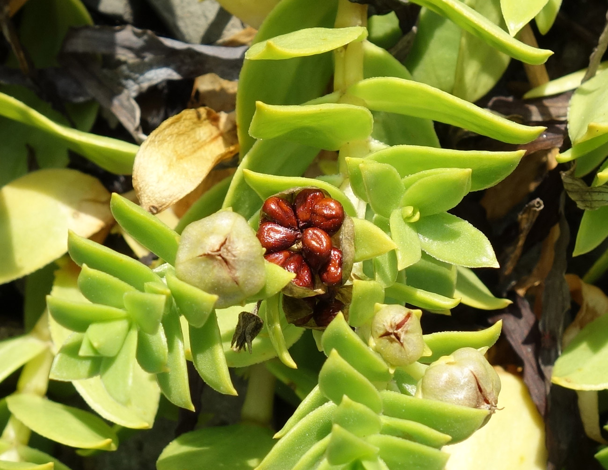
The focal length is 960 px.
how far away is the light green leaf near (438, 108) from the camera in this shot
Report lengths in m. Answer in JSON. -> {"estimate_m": 0.098}
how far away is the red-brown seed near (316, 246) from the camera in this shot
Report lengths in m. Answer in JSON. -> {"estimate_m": 0.087}
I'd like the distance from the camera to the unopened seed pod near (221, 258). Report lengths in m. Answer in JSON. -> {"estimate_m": 0.081}
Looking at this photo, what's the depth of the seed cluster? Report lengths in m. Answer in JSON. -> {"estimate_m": 0.088}
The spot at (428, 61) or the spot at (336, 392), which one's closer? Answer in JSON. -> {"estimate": "spot at (336, 392)"}
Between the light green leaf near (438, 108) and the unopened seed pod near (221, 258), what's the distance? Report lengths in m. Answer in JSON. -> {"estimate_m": 0.030}
